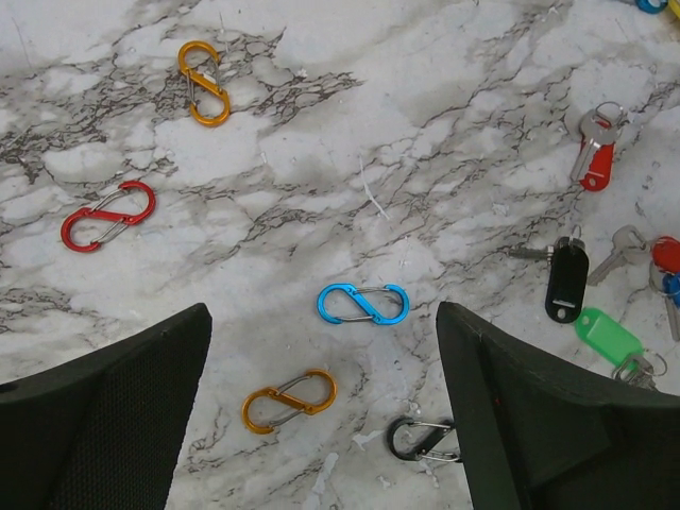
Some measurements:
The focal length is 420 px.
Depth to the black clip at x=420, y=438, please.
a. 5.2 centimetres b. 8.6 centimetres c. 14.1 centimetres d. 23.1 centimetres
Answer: d
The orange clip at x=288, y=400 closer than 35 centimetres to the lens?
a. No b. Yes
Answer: b
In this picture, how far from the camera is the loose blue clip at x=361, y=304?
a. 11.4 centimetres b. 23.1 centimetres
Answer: b
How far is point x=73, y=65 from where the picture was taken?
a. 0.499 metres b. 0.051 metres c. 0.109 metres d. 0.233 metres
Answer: d
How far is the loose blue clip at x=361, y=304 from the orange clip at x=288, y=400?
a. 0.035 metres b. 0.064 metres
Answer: b
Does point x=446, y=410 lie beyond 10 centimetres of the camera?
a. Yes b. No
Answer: a
